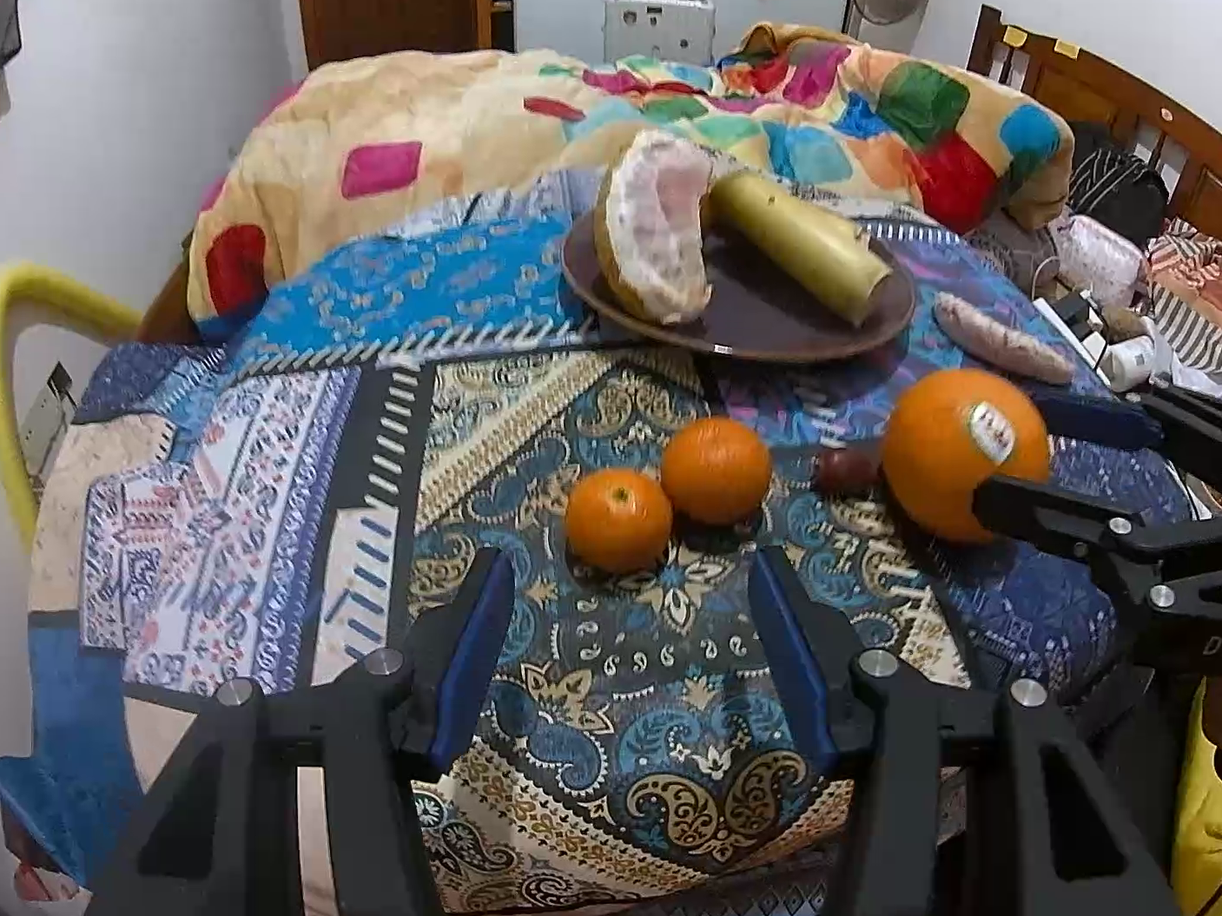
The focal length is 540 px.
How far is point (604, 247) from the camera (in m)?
0.230
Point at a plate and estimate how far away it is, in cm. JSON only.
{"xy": [759, 316], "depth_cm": 25.9}
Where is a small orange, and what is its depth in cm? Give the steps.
Position in the image: (716, 464)
Edge pixels: (667, 446), (765, 495)
Apparent size = sqrt((765 - 667)^2 + (495 - 446)^2) = 110 px
Real size: about 3.6 cm
Depth = focal length * real size / apparent size = 540 * 3.6 / 110 = 17.7 cm
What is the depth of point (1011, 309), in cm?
29.7
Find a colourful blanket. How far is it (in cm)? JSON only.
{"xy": [378, 140], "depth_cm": 51.0}
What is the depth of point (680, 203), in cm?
24.2
